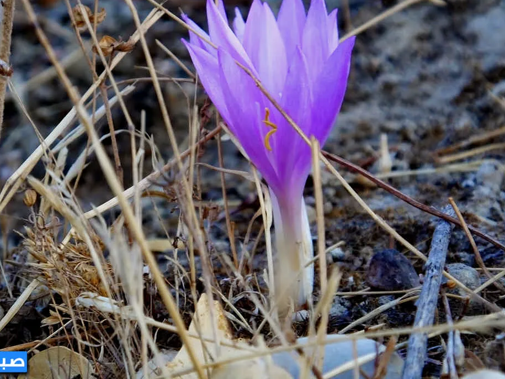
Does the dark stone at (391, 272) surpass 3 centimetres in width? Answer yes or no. No.
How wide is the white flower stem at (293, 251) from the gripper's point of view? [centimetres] Approximately 1.2 centimetres.
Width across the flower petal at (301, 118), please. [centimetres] Something like 1.1 centimetres.
